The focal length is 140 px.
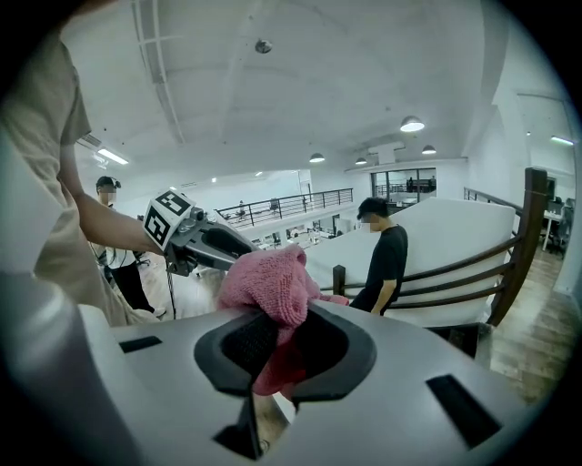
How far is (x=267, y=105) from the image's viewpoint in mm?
2972

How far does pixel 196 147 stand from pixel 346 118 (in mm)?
5178

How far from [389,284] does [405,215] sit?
84.2 cm

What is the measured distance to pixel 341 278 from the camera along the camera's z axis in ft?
7.040

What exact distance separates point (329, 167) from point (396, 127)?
370.9 cm

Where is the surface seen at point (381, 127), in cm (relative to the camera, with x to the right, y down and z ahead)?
(367.2, -399.3, 408.9)

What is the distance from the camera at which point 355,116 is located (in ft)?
12.031

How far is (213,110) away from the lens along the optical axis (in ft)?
8.651

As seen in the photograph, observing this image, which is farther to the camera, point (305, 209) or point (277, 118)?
point (305, 209)

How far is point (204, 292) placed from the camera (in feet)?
5.876

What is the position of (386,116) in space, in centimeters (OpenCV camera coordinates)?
(340.1, -387.1, 334.9)

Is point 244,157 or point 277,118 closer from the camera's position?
point 277,118

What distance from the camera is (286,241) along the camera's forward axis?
20.904 feet

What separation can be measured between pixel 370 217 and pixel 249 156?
5046mm

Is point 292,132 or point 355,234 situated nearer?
point 355,234

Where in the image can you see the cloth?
(270, 285)

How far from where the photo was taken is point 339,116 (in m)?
3.685

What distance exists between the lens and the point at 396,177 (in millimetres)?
6106
